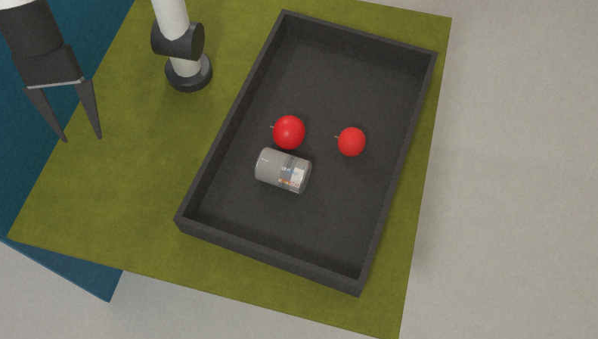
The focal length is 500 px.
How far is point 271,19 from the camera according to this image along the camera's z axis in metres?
1.337

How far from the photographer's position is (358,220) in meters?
1.080

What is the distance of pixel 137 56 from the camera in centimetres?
128.7

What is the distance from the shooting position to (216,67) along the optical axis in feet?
4.161

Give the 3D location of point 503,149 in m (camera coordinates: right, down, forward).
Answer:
(0.774, -0.075, 1.890)

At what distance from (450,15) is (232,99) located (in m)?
1.363

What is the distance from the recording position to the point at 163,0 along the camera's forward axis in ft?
3.295

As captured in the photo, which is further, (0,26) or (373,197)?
(373,197)

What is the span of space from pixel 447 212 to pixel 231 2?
1024 mm

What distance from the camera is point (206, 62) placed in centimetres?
123.2

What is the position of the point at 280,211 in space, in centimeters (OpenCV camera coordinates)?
(-4.0, 9.2, 109.1)

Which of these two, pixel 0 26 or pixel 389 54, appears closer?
pixel 0 26

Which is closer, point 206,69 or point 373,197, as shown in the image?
point 373,197

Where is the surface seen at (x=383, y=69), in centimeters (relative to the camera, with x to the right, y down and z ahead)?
(21.3, -24.9, 125.6)

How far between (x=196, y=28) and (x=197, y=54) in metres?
0.063

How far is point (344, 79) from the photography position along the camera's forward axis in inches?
48.99

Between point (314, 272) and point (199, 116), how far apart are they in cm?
48.4

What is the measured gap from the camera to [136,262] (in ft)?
3.436

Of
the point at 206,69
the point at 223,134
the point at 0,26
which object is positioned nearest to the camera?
the point at 0,26

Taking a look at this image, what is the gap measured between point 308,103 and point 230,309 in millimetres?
788

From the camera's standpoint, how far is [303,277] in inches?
40.41

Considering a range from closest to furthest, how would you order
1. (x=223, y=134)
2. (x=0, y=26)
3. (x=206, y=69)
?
(x=0, y=26), (x=223, y=134), (x=206, y=69)

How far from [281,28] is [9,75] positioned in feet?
2.019
